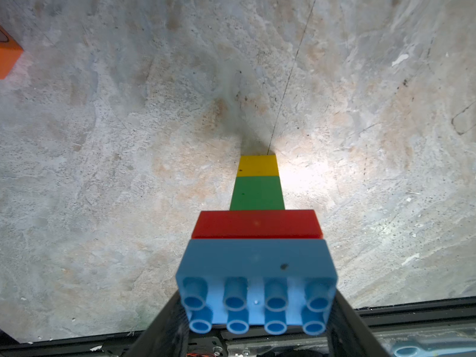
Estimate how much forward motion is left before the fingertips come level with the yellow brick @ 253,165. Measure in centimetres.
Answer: About 8.8 cm, forward only.
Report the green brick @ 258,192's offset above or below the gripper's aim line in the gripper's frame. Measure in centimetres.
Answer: You'd move 2.3 cm up.
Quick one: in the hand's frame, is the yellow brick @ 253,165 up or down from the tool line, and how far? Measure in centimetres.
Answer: Shift 2.6 cm up.
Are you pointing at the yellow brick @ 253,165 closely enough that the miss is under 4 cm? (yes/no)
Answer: Yes
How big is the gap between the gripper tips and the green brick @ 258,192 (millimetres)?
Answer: 57 mm away.
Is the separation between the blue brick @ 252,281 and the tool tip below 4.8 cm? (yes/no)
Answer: Yes
